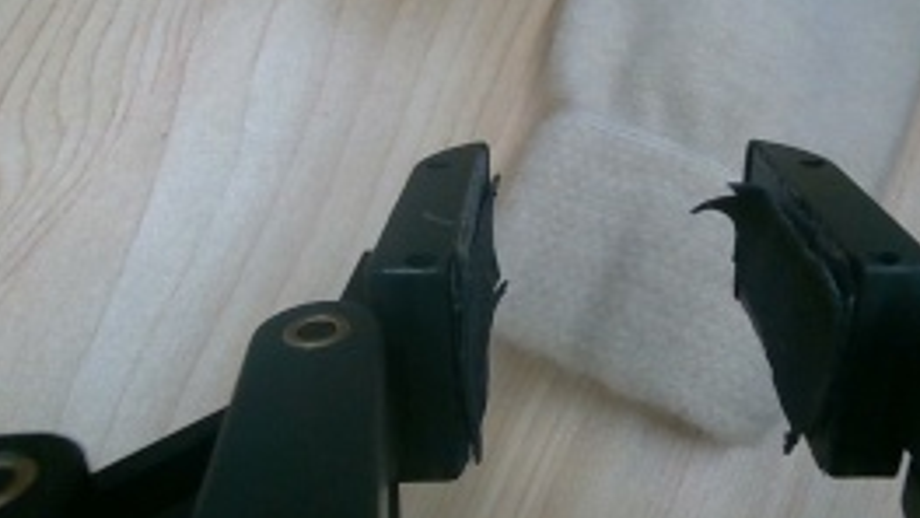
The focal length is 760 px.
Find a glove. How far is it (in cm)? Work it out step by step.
Location: (750, 5)
Edge pixels: (555, 47), (891, 165)
Apparent size = sqrt((891 - 555)^2 + (165 - 47)^2) = 356 px
Physical size ≈ 8.5 cm
Distance = focal length * physical size / apparent size = 760 * 8.5 / 356 = 18.1 cm
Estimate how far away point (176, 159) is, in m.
0.175
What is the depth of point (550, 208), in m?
0.162
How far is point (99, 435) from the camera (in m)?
0.156
